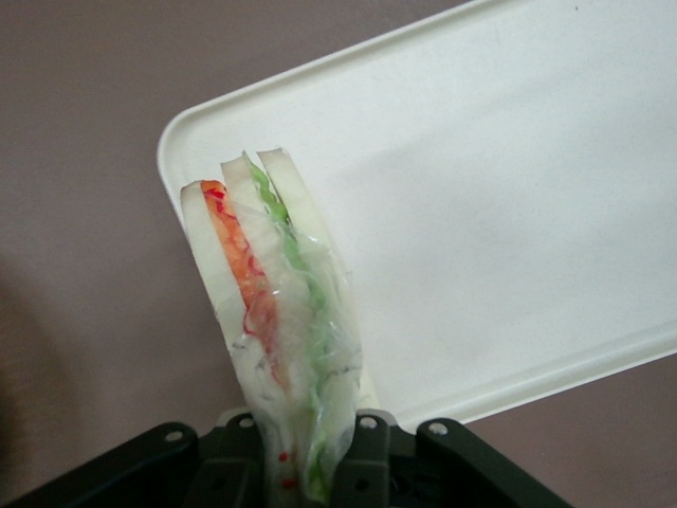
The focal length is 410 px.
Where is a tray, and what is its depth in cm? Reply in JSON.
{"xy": [482, 150], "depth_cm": 27.0}
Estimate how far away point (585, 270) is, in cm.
28.6
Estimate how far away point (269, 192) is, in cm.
17.4
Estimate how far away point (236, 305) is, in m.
0.144
